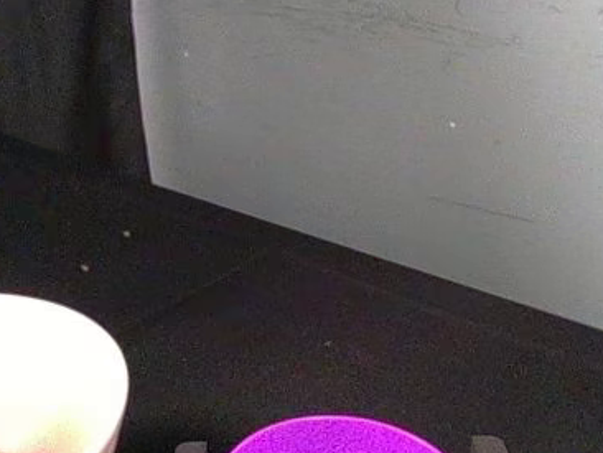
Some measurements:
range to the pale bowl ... 9.8 inches
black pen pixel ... Not in the image
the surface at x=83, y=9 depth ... 34.4 inches
